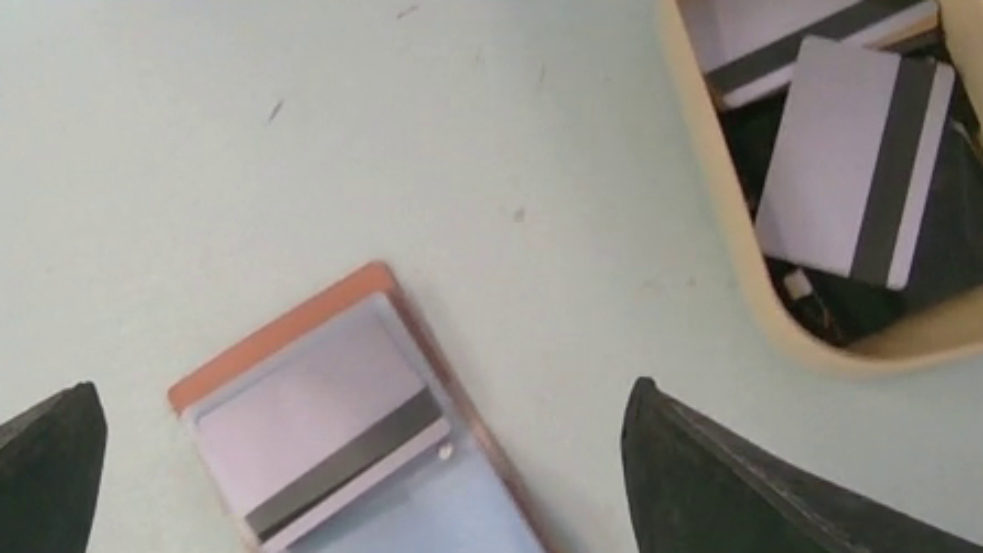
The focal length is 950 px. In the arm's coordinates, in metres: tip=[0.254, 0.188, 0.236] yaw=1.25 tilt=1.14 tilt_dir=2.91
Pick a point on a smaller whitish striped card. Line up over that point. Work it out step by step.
Smaller whitish striped card: at (871, 98)
Spot straight below the gripper: (462, 482)
Gap right in the picture ≈ 0.152 m
Gap up in the picture ≈ 0.135 m
Picture right, in the arm's axes = (cos(yaw), sin(yaw)) = (cos(1.25), sin(1.25)) = (0.315, 0.949)
Picture up, in the arm's axes = (-sin(yaw), cos(yaw)) = (-0.949, 0.315)
Move = gap right × picture right + gap up × picture up = 0.152 × (0.315, 0.949) + 0.135 × (-0.949, 0.315) = (-0.080, 0.187) m
New position = tip + move = (0.254, 0.188) + (-0.080, 0.187) = (0.174, 0.375) m
Length of the move = √((-0.080)² + 0.187²) = 0.203 m
Lined up before moving (within 0.02 m)? 0.203 ≥ 0.02, so no
